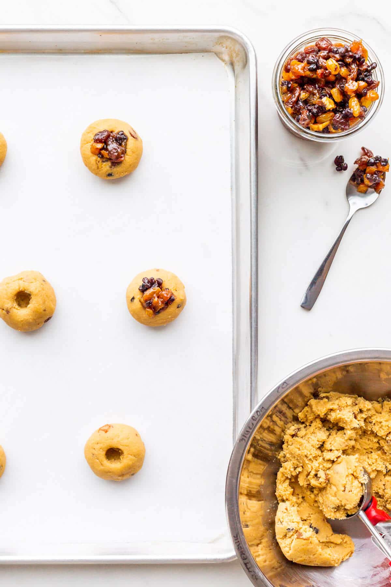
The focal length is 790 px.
From the viewpoint of this photo, the glass jar is 57 centimeters away.
From where the picture was taken, the raw cookie dough ball at [110, 148] is about 56 centimeters away.
The distance from the camera to the metal spoon at [328, 259] comes out to 59 centimeters.
The distance between the lens and the spot at pixel [101, 325] is 59 centimeters.
Seen from the camera, the spot at pixel [381, 394] lies at a depth of 55 centimeters.
Relative to the camera, the spot at pixel [287, 249] sits at a depth of 59 centimeters.
